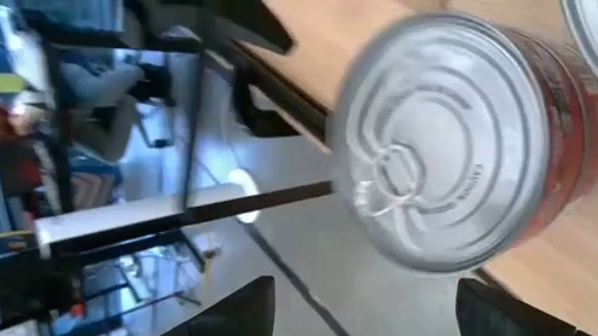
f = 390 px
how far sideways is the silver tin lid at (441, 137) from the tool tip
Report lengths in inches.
right 1.0 inches
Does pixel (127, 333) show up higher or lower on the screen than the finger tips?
lower
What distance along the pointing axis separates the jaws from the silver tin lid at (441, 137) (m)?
0.035 metres
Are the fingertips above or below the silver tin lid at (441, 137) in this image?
below
